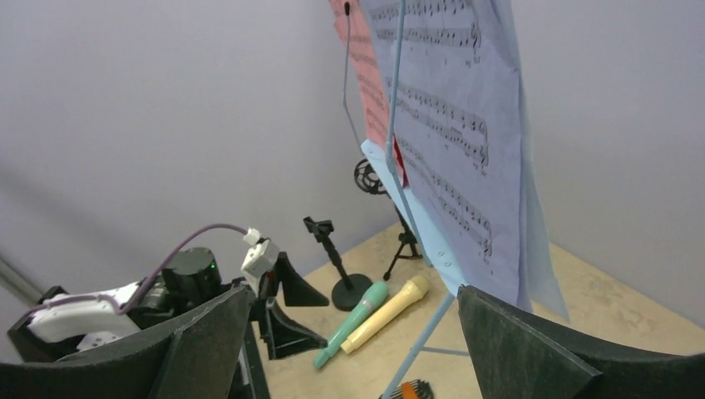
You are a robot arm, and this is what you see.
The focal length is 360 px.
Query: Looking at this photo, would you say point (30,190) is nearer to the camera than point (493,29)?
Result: no
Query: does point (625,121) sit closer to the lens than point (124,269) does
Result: yes
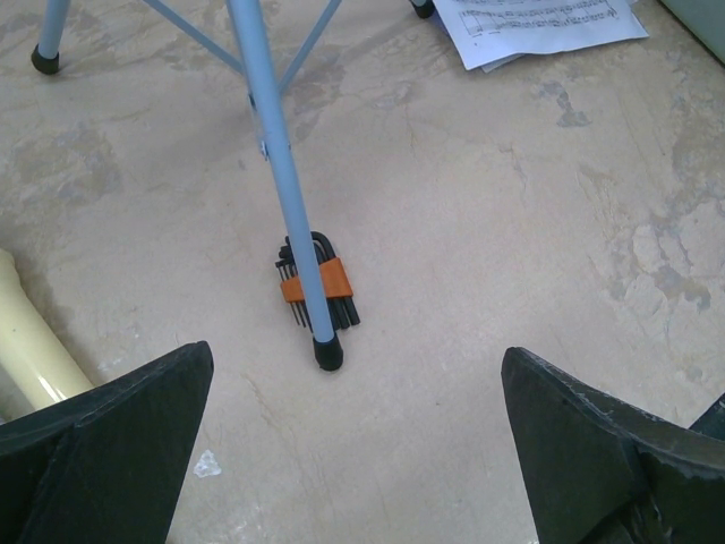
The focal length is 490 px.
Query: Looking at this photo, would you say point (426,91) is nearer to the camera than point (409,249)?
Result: no
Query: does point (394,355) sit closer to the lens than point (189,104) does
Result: yes
